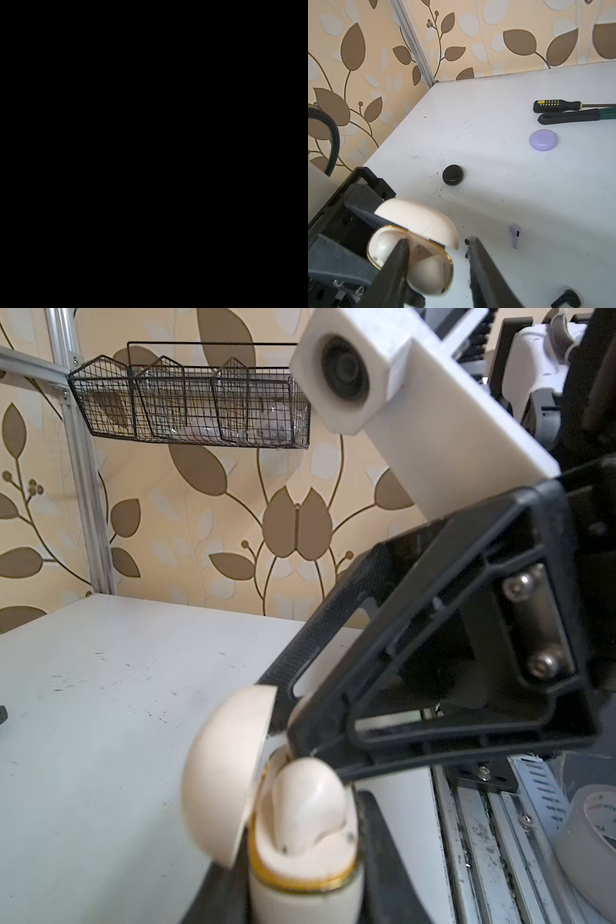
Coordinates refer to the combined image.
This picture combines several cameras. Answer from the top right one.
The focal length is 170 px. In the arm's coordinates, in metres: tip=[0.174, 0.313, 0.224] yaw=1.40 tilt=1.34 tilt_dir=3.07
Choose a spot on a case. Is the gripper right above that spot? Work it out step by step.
Case: at (426, 264)
Spot straight below the gripper: (436, 247)
Offset right in the picture ≈ -0.006 m
Offset up in the picture ≈ -0.006 m
Picture right, in the arm's axes = (cos(yaw), sin(yaw)) = (cos(1.40), sin(1.40)) = (0.170, 0.985)
Picture up, in the arm's axes = (-sin(yaw), cos(yaw)) = (-0.985, 0.170)
Move = offset right × picture right + offset up × picture up = -0.006 × (0.170, 0.985) + (-0.006) × (-0.985, 0.170) = (0.005, -0.007) m
Target = tip + move = (0.174, 0.313) + (0.005, -0.007) = (0.179, 0.306) m
Length of the move = √(0.005² + (-0.007)²) = 0.009 m
Lined up (within 0.02 m)? 0.009 < 0.02, so yes
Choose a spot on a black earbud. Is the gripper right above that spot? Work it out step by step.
Black earbud: at (566, 298)
Spot straight below the gripper: (436, 247)
Offset right in the picture ≈ 0.079 m
Offset up in the picture ≈ 0.007 m (measured in the arm's xy plane; from this camera angle, the point appears below the landing spot)
Picture right, in the arm's axes = (cos(yaw), sin(yaw)) = (cos(1.40), sin(1.40)) = (0.170, 0.985)
Picture up, in the arm's axes = (-sin(yaw), cos(yaw)) = (-0.985, 0.170)
Move = offset right × picture right + offset up × picture up = 0.079 × (0.170, 0.985) + 0.007 × (-0.985, 0.170) = (0.007, 0.079) m
Target = tip + move = (0.174, 0.313) + (0.007, 0.079) = (0.181, 0.392) m
Length of the move = √(0.007² + 0.079²) = 0.079 m
Lined up (within 0.02 m)? 0.079 ≥ 0.02, so no
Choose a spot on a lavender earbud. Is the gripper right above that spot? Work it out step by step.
Lavender earbud: at (515, 234)
Spot straight below the gripper: (436, 247)
Offset right in the picture ≈ 0.046 m
Offset up in the picture ≈ 0.085 m
Picture right, in the arm's axes = (cos(yaw), sin(yaw)) = (cos(1.40), sin(1.40)) = (0.170, 0.985)
Picture up, in the arm's axes = (-sin(yaw), cos(yaw)) = (-0.985, 0.170)
Move = offset right × picture right + offset up × picture up = 0.046 × (0.170, 0.985) + 0.085 × (-0.985, 0.170) = (-0.076, 0.060) m
Target = tip + move = (0.174, 0.313) + (-0.076, 0.060) = (0.098, 0.373) m
Length of the move = √((-0.076)² + 0.060²) = 0.097 m
Lined up (within 0.02 m)? 0.097 ≥ 0.02, so no
